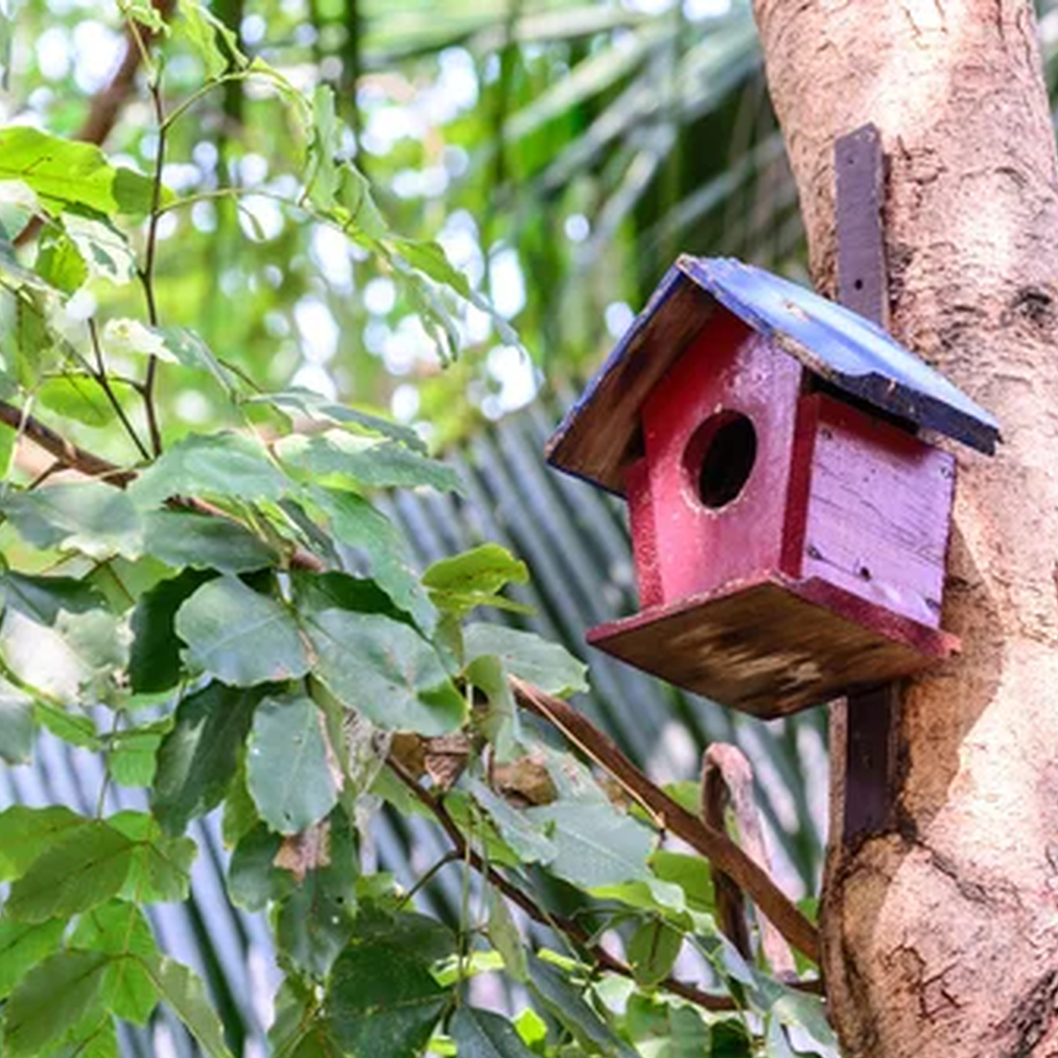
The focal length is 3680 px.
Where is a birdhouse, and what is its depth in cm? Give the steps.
Pixel: (773, 489)
Edge pixels: (700, 259), (839, 694)
Size in the image = sqrt((839 - 700)^2 + (694 - 259)^2) = 457 px
Real size ≈ 22.3 cm
Distance from the camera = focal length * real size / size in the image = 3680 * 22.3 / 457 = 179.6 cm
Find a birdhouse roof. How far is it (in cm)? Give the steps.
Pixel: (788, 329)
Edge pixels: (599, 369), (980, 407)
Size in the image = sqrt((980 - 599)^2 + (407 - 369)^2) = 383 px
Real size ≈ 19.0 cm
Distance from the camera = focal length * real size / size in the image = 3680 * 19.0 / 383 = 182.6 cm
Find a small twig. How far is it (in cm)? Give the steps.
Pixel: (536, 908)
Edge pixels: (388, 766), (735, 1009)
Size in the image = sqrt((735 - 388)^2 + (1009 - 766)^2) = 424 px
Real size ≈ 19.7 cm
Distance from the camera = focal length * real size / size in the image = 3680 * 19.7 / 424 = 171.0 cm
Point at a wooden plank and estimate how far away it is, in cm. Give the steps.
Pixel: (873, 706)
Edge pixels: (861, 127), (861, 839)
Size in the image = 839 - 127 = 712 px
Real size ≈ 34.3 cm
Distance from the camera = focal length * real size / size in the image = 3680 * 34.3 / 712 = 177.3 cm
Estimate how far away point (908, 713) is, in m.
1.748
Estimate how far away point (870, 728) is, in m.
1.761
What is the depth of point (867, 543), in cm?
176.5
